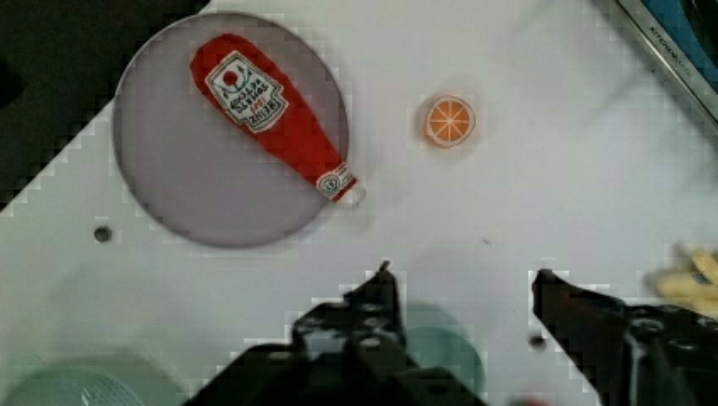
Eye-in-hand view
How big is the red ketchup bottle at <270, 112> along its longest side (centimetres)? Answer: 22.1 centimetres
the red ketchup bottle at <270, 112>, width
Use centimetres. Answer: 6.2 centimetres
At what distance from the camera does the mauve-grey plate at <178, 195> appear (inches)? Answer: 21.5 inches
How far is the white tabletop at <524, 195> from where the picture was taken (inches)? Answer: 22.6 inches
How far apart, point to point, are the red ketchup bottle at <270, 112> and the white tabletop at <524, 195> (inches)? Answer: 11.3 inches
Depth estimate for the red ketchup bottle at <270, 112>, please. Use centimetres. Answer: 52.1 centimetres
